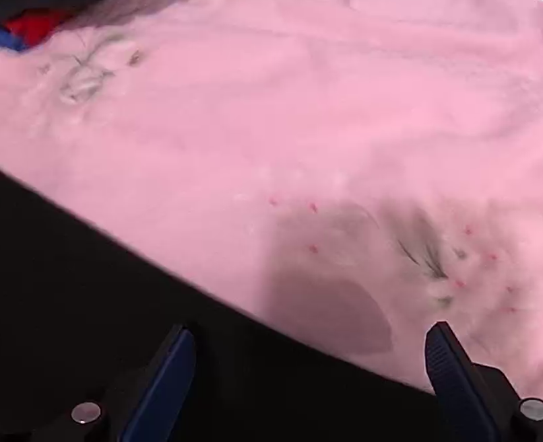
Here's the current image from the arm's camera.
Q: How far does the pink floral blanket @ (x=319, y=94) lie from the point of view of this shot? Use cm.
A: 16.1cm.
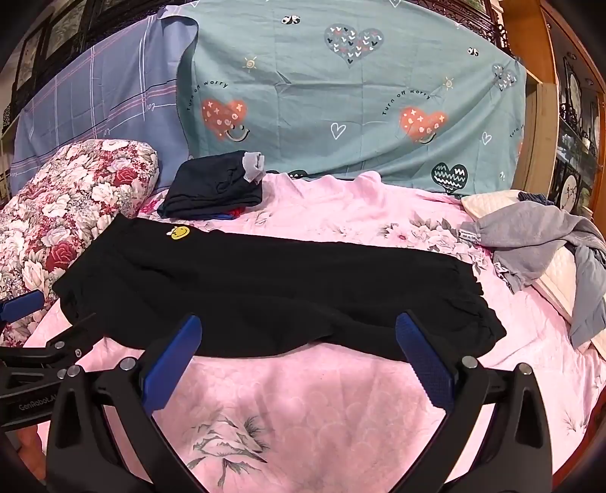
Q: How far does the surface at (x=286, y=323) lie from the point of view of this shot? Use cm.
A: 24.8cm.
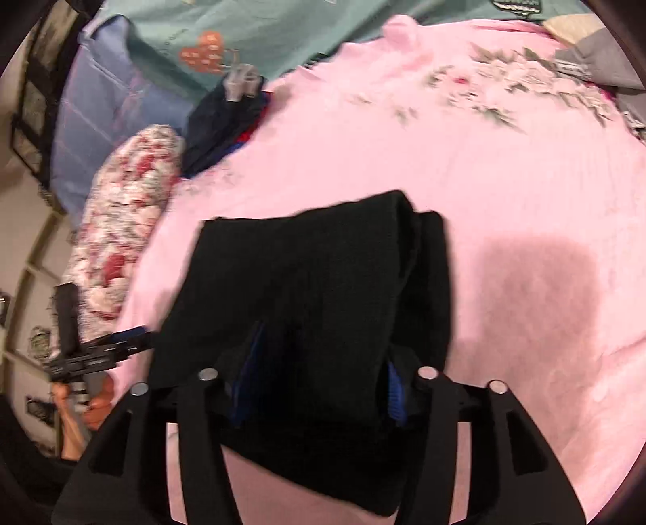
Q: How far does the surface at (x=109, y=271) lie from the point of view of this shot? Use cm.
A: 40.5cm.
